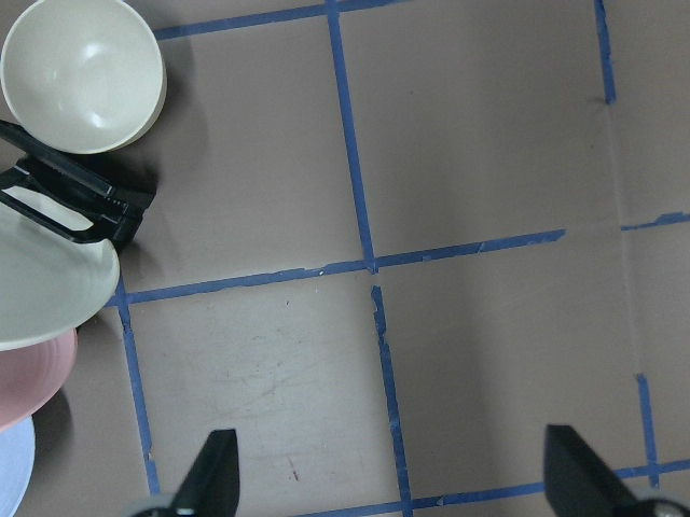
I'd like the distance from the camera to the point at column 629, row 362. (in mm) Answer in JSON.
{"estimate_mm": 475}
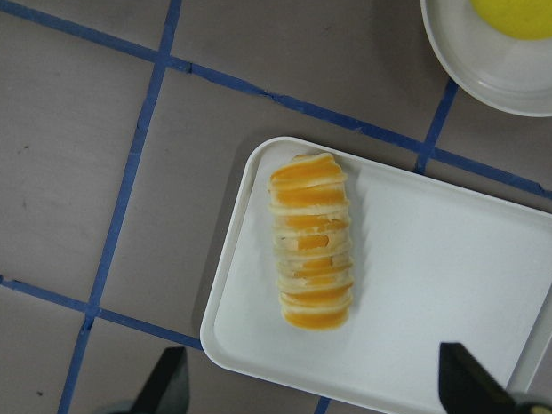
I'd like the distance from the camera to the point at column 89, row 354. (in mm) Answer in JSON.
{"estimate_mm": 397}
